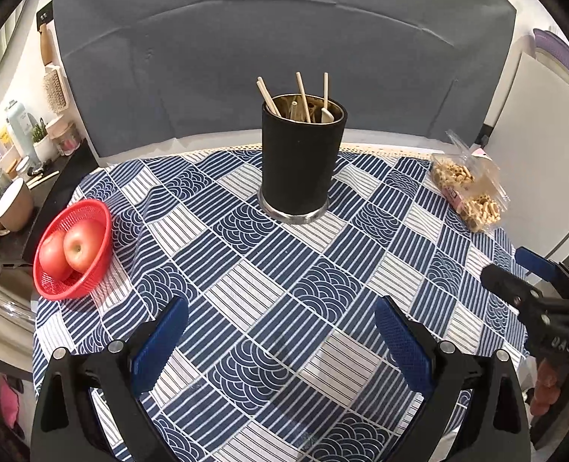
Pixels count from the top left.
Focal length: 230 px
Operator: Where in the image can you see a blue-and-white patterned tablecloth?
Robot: (281, 282)
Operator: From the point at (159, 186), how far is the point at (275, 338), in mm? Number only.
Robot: 325
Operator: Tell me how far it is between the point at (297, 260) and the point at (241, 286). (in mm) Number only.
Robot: 89
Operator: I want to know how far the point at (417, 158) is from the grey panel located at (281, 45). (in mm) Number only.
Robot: 392
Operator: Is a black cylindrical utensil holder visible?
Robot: yes
